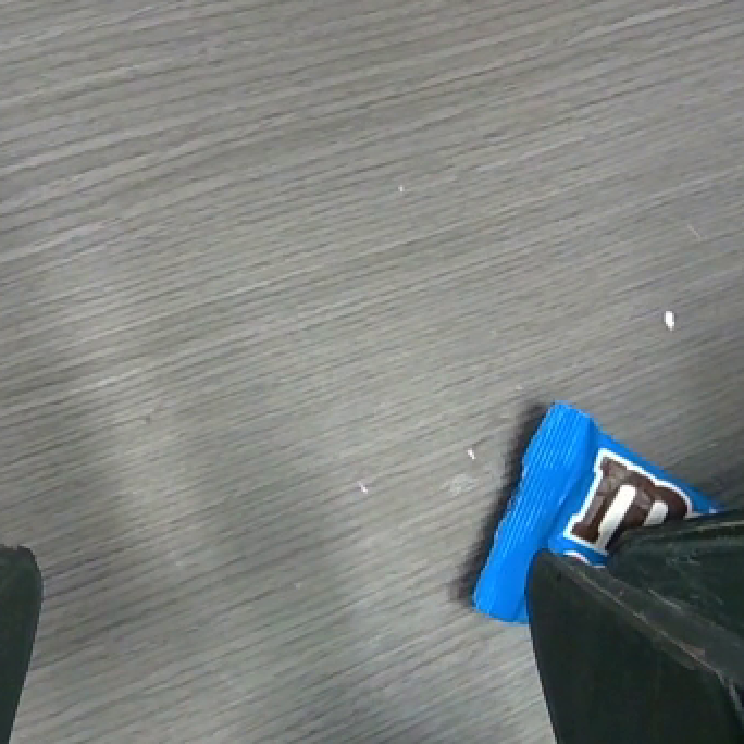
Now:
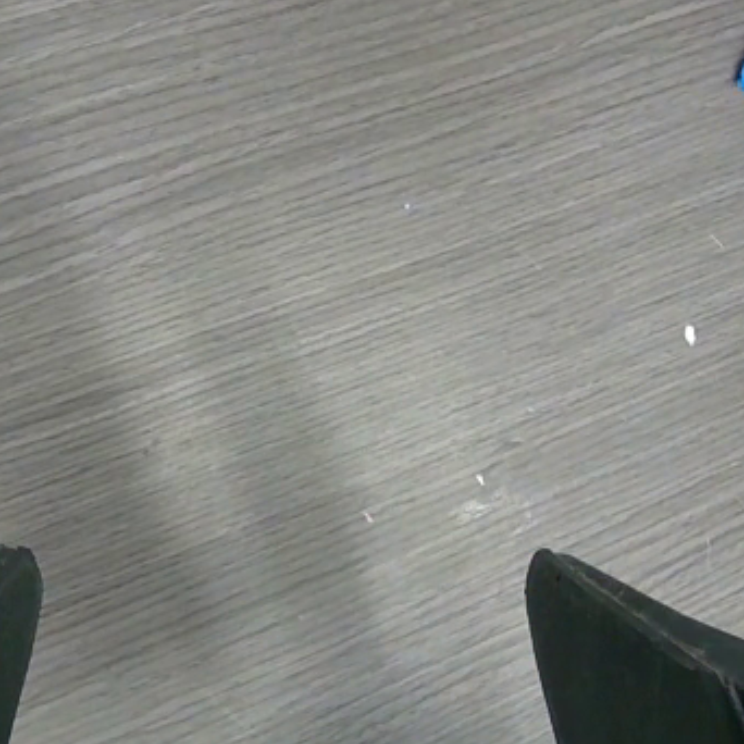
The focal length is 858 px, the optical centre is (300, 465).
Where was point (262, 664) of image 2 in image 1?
[258, 630]
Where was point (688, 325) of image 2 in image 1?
[667, 310]
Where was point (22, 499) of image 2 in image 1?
[26, 462]
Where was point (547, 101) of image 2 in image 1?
[534, 94]
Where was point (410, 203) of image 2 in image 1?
[404, 186]
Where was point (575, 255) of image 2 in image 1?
[561, 241]
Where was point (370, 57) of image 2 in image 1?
[367, 47]
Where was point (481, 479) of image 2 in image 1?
[472, 453]
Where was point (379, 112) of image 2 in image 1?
[375, 98]
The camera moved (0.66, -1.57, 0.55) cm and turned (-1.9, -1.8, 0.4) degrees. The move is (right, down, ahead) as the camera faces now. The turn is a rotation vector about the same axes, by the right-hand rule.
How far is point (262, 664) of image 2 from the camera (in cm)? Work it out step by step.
Match in image 1: (258, 630)
Lens distortion: small
With the camera's turn undone = (258, 630) rotated by (1.9, 1.8, -0.4) degrees = (286, 601)
Disparity in y = 601 - 664 = -63 px
Pixels from centre = 601 - 465 = 136 px
Depth = (focal length * move down - pixels from centre * move ahead) / disparity = (858 * (-1.57) - 136 * 0.55) / (-63) = (-1347.06 - 74.8) / (-63) = -1421.86 / (-63) = 22.6 cm
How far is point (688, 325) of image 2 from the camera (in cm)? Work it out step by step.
Match in image 1: (667, 310)
Lens distortion: small
With the camera's turn undone = (667, 310) rotated by (1.9, 1.8, -0.4) degrees = (701, 275)
Disparity in y = 275 - 325 = -50 px
Pixels from centre = 275 - 465 = -190 px
Depth = (focal length * move down - pixels from centre * move ahead) / disparity = (858 * (-1.57) - (-190) * 0.55) / (-50) = (-1347.06 - (-104.5)) / (-50) = -1242.56 / (-50) = 24.9 cm
